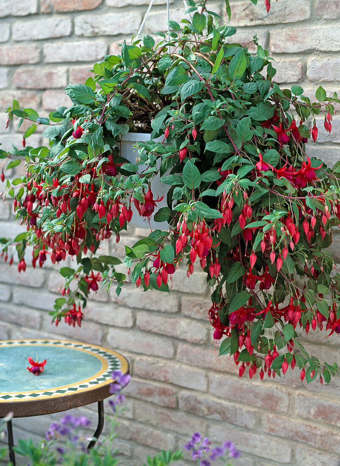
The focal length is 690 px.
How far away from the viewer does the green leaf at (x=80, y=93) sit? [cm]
122.6 cm
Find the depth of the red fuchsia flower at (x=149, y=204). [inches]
46.3 in
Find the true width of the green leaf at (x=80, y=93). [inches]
1.3 in
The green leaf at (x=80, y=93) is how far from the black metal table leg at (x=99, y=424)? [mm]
705 mm
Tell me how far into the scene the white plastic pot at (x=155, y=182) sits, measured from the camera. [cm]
125.5 cm
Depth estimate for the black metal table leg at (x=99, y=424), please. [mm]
1484 mm
